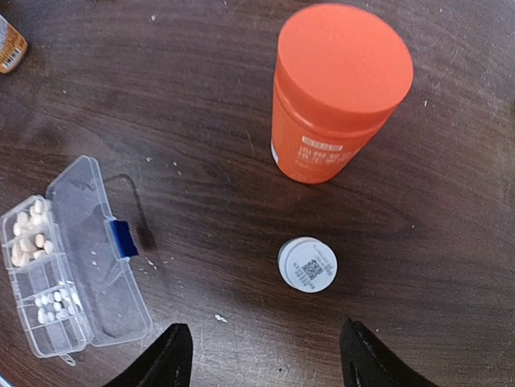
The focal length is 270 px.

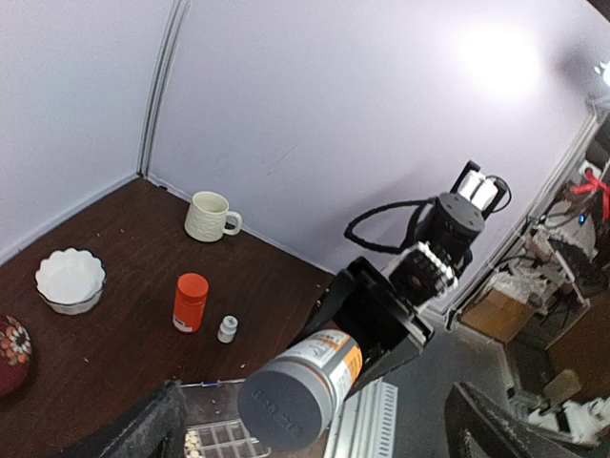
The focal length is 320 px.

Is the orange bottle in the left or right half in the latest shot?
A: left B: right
A: left
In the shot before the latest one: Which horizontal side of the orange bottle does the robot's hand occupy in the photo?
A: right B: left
B: left
